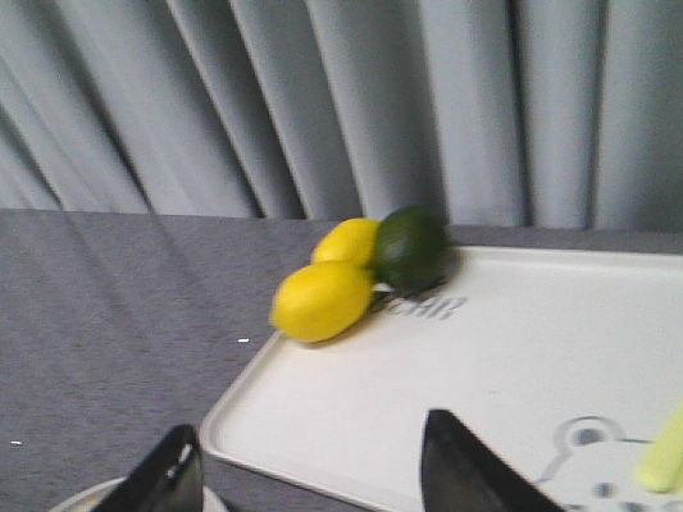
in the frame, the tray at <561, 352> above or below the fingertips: above
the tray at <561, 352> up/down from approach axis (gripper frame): down: 13.0 cm
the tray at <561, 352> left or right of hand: right
